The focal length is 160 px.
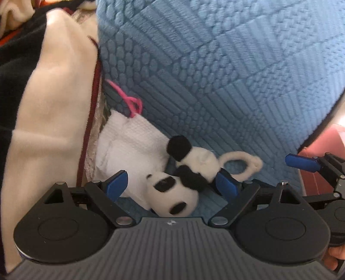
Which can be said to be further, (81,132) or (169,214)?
(169,214)

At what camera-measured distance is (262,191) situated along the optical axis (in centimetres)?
8.4

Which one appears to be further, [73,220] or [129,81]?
[129,81]

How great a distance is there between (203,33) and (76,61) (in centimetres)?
11.9

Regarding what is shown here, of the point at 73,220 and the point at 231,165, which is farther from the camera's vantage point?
the point at 231,165

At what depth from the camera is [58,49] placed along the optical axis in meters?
0.096

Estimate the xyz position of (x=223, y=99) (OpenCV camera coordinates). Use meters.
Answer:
(0.064, -0.046, 0.193)

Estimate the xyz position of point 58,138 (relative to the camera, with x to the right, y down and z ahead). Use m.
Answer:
(-0.086, 0.002, 0.099)

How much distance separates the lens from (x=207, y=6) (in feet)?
0.349

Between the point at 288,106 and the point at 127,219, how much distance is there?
9.72 inches

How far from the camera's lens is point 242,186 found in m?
0.101

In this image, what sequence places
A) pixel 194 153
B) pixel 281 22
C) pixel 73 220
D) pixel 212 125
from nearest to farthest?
pixel 73 220, pixel 281 22, pixel 194 153, pixel 212 125

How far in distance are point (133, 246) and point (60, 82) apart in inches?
4.87

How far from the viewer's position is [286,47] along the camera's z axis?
5.01 inches

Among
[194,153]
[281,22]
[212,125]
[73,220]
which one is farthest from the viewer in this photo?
[212,125]

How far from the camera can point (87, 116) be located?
0.440 ft

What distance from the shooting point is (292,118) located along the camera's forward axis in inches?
8.23

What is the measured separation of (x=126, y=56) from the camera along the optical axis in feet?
0.463

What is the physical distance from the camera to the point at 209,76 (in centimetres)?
16.8

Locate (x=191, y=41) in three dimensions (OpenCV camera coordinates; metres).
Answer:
(0.017, -0.092, 0.135)

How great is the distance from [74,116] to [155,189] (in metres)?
0.107

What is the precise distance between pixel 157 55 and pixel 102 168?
13.3 cm

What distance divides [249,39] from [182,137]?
142 millimetres
